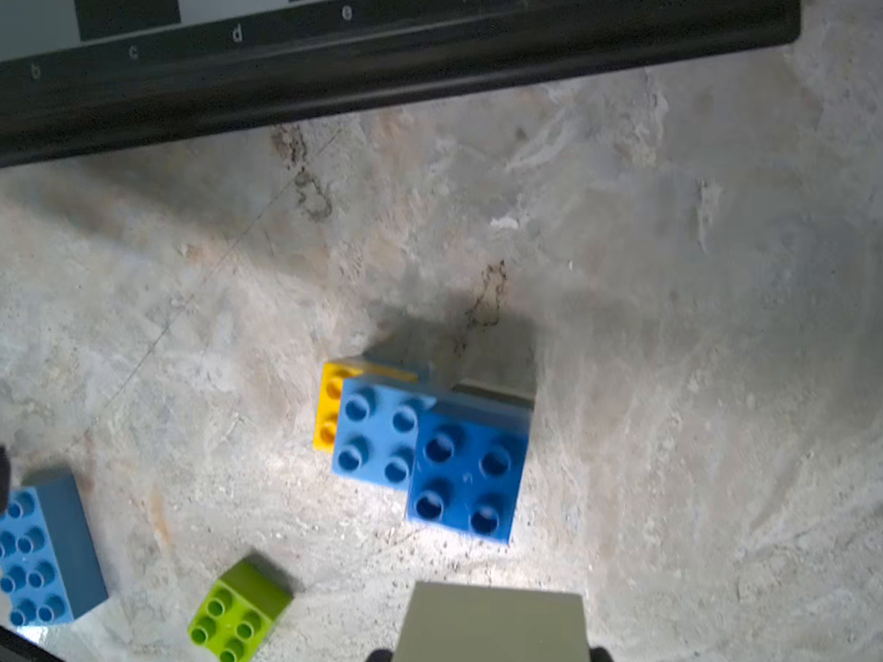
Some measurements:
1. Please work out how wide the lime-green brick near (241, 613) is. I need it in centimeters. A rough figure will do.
3 cm
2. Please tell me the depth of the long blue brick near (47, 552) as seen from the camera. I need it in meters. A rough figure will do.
0.23 m
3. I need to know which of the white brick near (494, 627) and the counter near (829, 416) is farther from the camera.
The counter
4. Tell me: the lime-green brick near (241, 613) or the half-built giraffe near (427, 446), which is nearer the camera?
The half-built giraffe
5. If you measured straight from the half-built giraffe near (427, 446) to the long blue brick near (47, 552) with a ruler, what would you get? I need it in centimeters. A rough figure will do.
21 cm
